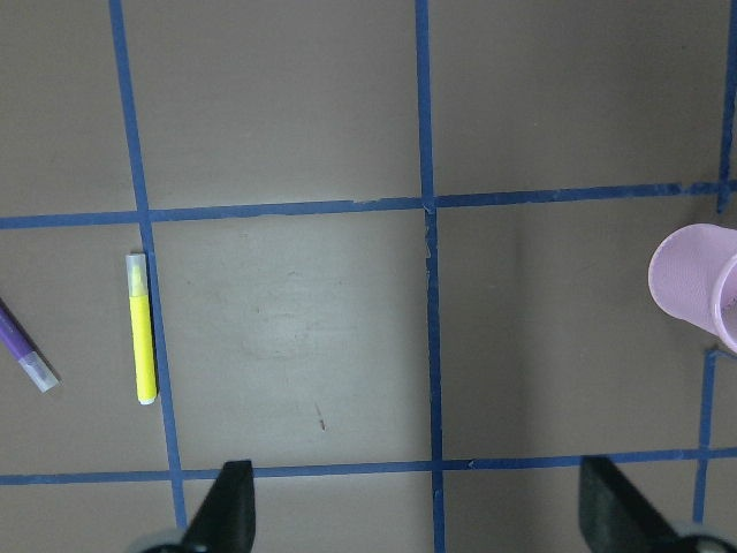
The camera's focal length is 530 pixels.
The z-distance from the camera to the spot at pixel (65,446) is 493mm.
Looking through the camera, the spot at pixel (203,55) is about 428mm away.
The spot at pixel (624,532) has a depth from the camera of 120mm.
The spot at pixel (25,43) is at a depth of 428mm.
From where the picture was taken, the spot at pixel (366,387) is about 478mm away.
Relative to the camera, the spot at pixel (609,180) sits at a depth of 441mm.
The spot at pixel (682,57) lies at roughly 422mm from the camera.
